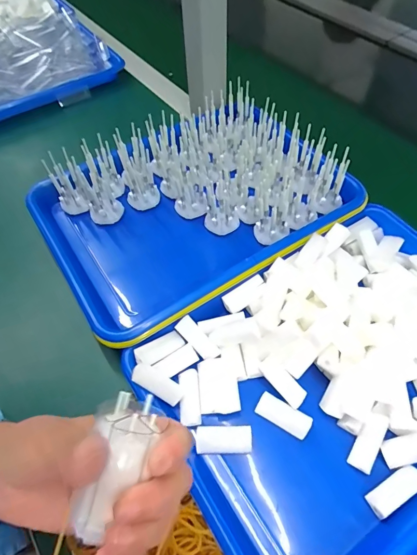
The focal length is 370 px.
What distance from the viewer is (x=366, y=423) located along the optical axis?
0.306 metres

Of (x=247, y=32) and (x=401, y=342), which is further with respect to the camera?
(x=247, y=32)

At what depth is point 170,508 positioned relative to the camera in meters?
0.188

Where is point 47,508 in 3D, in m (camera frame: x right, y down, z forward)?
(-0.092, 0.132, 0.213)

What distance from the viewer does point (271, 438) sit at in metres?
0.311

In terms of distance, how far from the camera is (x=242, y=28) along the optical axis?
124.2 centimetres

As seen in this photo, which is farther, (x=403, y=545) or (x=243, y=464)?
(x=243, y=464)

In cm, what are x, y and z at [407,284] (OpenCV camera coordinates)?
(18.6, 0.7, 34.7)

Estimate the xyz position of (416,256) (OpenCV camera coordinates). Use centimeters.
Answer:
(21.3, -2.2, 38.1)

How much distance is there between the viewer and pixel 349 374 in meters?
0.315

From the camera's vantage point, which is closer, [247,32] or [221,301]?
[221,301]

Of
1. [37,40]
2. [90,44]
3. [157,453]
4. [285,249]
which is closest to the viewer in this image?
[157,453]

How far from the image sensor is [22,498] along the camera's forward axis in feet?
0.701

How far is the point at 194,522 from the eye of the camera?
26.4 cm

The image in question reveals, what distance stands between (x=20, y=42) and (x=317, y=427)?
2.460ft

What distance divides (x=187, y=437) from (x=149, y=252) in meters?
0.270

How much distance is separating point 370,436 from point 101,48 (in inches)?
28.35

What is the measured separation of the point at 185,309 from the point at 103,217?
16.5 cm

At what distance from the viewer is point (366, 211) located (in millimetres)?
417

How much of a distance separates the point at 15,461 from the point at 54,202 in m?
0.331

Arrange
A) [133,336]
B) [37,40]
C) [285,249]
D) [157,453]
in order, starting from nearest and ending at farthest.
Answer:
[157,453]
[133,336]
[285,249]
[37,40]

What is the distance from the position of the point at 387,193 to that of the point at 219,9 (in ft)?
4.200

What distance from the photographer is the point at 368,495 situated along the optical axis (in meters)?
0.285
